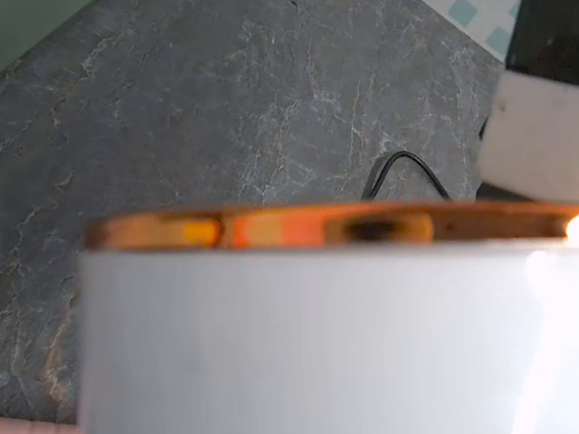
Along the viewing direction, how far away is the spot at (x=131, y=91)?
16.7 in, roughly.
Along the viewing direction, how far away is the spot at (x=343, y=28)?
21.2 in, roughly.
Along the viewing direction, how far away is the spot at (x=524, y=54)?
3.5 in, roughly.
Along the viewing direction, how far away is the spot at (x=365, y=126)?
19.2 in, roughly.
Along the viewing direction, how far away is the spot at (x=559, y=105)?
3.4 in, roughly.
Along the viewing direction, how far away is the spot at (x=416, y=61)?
21.8 in, roughly.
